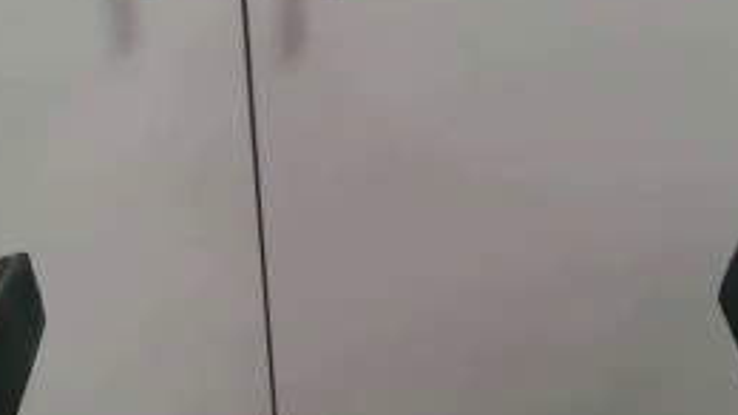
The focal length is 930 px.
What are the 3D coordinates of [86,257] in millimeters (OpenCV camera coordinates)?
(-152, 27, 496)

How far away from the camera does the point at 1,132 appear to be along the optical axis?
1.471ft

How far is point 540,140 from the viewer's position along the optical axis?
1.527 feet

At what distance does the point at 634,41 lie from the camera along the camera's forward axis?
0.435 m

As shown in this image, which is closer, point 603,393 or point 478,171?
point 478,171

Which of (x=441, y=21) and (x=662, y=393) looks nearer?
(x=441, y=21)

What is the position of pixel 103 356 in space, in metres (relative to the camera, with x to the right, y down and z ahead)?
(-0.158, 0.088, 0.541)

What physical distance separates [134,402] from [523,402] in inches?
9.62

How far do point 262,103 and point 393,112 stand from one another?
62 mm

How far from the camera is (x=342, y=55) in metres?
0.432

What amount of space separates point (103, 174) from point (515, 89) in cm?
20.5

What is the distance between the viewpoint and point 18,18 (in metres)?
0.414

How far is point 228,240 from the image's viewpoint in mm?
492

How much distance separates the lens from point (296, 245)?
497 millimetres

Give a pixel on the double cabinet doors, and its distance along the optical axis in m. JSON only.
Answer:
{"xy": [262, 137], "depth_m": 0.456}

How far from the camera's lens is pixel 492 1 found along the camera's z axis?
420 mm
